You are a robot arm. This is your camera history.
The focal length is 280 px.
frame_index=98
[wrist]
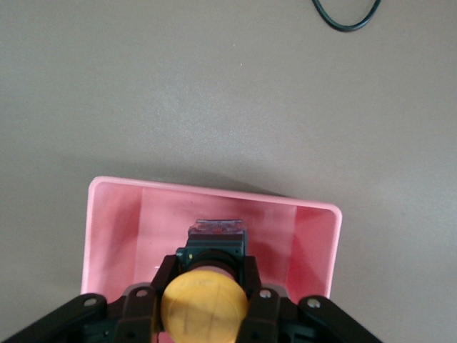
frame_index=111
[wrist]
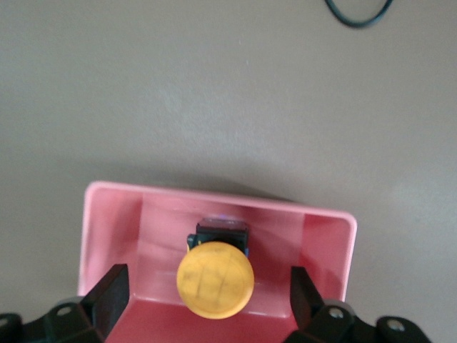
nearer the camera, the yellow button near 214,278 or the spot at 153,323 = The yellow button near 214,278
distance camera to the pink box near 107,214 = 6.4 in
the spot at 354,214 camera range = 8.5 in
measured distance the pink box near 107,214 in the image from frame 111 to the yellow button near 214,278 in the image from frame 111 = 3.0 in
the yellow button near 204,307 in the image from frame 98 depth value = 4.6 in
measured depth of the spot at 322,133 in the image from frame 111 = 8.3 in
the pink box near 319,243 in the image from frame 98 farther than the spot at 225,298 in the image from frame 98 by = 2.4 in
